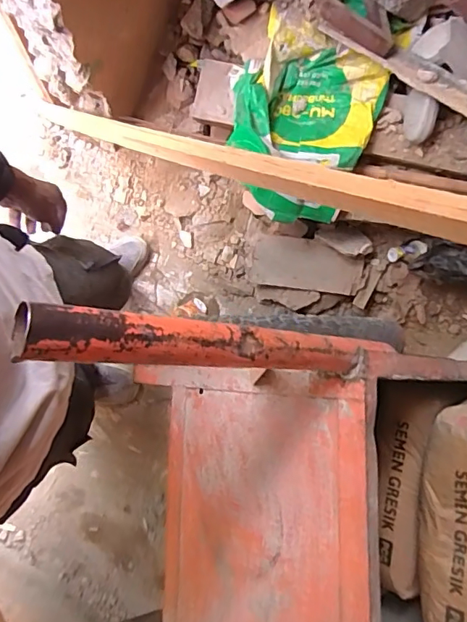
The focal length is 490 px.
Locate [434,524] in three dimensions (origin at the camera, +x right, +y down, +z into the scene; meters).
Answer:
(0.312, 0.331, 0.822)

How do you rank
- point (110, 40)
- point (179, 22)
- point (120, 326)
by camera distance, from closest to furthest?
point (120, 326) → point (110, 40) → point (179, 22)

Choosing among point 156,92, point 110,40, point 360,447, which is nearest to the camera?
point 360,447

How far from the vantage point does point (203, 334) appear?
1.371 ft

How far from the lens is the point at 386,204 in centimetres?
65.0

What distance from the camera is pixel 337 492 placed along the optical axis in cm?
61.2

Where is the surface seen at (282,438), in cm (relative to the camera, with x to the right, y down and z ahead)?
(6.3, 16.6, 66.9)

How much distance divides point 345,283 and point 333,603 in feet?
2.913

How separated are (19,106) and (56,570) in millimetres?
1389

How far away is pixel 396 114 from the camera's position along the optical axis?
44.43 inches

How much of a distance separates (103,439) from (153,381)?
65.5 cm

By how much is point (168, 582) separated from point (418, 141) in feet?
3.283

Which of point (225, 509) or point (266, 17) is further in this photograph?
point (266, 17)

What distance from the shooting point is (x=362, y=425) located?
59.7 cm

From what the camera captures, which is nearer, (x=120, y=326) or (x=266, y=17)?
(x=120, y=326)

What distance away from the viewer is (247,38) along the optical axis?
1.110 m

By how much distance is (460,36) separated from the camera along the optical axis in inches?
39.02

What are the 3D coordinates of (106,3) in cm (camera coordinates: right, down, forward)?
(-25.7, -62.1, 93.4)

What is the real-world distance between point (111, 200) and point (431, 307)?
39.41 inches

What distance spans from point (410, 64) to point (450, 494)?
83.9 cm

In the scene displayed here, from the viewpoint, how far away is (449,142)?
1118 millimetres

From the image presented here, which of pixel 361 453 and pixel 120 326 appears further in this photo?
pixel 361 453

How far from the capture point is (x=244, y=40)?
1119mm
